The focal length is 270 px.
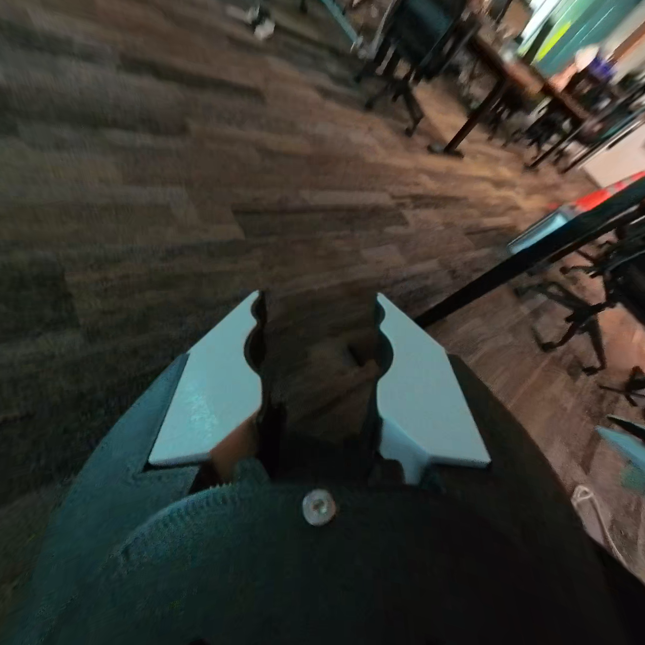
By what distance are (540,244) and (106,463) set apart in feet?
2.81

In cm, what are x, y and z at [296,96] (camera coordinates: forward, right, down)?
(163.5, -15.5, -136.5)

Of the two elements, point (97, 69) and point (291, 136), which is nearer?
point (97, 69)

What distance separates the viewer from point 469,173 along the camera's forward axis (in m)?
2.48

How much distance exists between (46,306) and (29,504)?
39.4 centimetres

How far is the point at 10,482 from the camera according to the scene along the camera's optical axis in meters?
0.47

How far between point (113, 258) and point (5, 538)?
59.4 centimetres

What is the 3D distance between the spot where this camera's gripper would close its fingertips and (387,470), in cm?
10.5

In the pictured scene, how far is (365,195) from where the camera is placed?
4.819ft

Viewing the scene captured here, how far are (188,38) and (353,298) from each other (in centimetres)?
162.0

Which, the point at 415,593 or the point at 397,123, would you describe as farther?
the point at 397,123

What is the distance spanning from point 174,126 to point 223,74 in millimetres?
602

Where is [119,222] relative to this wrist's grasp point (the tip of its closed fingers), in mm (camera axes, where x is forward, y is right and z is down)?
(623, -582, -272)

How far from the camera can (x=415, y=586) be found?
0.04 m

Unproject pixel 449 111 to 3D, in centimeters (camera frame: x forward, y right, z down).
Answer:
(325.3, 152.5, -253.4)

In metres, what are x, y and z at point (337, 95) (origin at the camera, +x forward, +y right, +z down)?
(1.914, 0.106, -1.603)

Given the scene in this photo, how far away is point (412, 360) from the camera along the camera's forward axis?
9.0 cm

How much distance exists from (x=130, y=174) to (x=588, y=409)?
2.36 meters

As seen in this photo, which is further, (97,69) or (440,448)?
(97,69)

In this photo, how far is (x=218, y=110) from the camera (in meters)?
1.23

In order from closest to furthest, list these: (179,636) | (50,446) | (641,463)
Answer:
1. (179,636)
2. (641,463)
3. (50,446)

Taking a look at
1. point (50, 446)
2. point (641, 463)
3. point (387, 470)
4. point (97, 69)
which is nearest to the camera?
point (387, 470)

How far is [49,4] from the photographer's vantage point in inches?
41.33

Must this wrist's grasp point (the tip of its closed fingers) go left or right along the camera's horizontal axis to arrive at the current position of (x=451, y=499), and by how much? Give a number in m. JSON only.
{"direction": "right", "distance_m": 0.025}

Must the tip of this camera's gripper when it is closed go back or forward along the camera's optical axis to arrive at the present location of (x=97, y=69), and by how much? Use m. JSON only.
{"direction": "forward", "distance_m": 0.855}

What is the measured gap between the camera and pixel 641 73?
13.571ft

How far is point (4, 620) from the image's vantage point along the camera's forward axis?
0.41m
